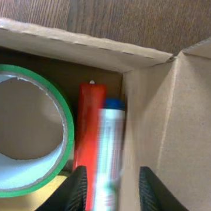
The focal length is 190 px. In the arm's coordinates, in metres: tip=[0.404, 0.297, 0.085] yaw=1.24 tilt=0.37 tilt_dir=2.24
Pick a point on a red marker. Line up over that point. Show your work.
Red marker: pixel (87, 135)
Going straight down, the gripper lands at: (99, 140)
Offset right in the image ≈ -0.009 m
Offset up in the image ≈ 0.004 m
Image right, in the arm's axes = (cos(yaw), sin(yaw)) = (cos(1.24), sin(1.24)) = (0.325, 0.946)
Image up, in the arm's axes = (-sin(yaw), cos(yaw)) = (-0.946, 0.325)
Move = offset right * image right + offset up * image up = -0.009 * (0.325, 0.946) + 0.004 * (-0.946, 0.325) = (-0.007, -0.007) m
Goal = tip + move = (0.404, 0.297) + (-0.007, -0.007) = (0.397, 0.290) m
Distance to move = sqrt((-0.007)^2 + (-0.007)^2) = 0.010 m
Already lined up (within 0.02 m)? 0.010 < 0.02, so yes
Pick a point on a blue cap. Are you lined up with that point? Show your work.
Blue cap: pixel (114, 104)
Going straight down, the gripper lands at: (99, 140)
Offset right in the image ≈ 0.014 m
Offset up in the image ≈ 0.028 m
Image right, in the arm's axes = (cos(yaw), sin(yaw)) = (cos(1.24), sin(1.24)) = (0.325, 0.946)
Image up, in the arm's axes = (-sin(yaw), cos(yaw)) = (-0.946, 0.325)
Move = offset right * image right + offset up * image up = 0.014 * (0.325, 0.946) + 0.028 * (-0.946, 0.325) = (-0.022, 0.022) m
Goal = tip + move = (0.404, 0.297) + (-0.022, 0.022) = (0.382, 0.319) m
Distance to move = sqrt((-0.022)^2 + 0.022^2) = 0.031 m
Lined up (within 0.02 m)? 0.031 >= 0.02, so no
